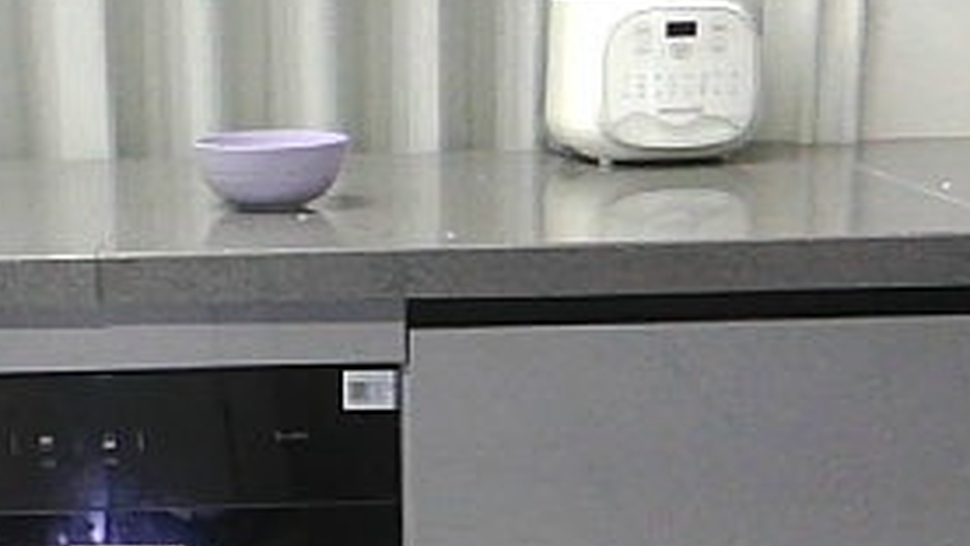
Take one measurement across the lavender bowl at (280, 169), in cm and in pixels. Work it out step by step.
Physical size ≈ 11.2 cm
Endpoints: (201, 169), (337, 169)
Apparent size = 337 − 201 = 136 px
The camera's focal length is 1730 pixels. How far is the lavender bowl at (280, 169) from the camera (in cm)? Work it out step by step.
Depth = focal length × physical size ÷ apparent size = 1730 × 11.2 ÷ 136 = 142.5 cm
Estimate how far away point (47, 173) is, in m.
1.709
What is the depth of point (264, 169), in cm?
139.7
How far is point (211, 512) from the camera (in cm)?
131.1
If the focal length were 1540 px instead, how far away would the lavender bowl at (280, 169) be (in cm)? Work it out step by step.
Depth = focal length × physical size ÷ apparent size = 1540 × 11.2 ÷ 136 = 126.8 cm
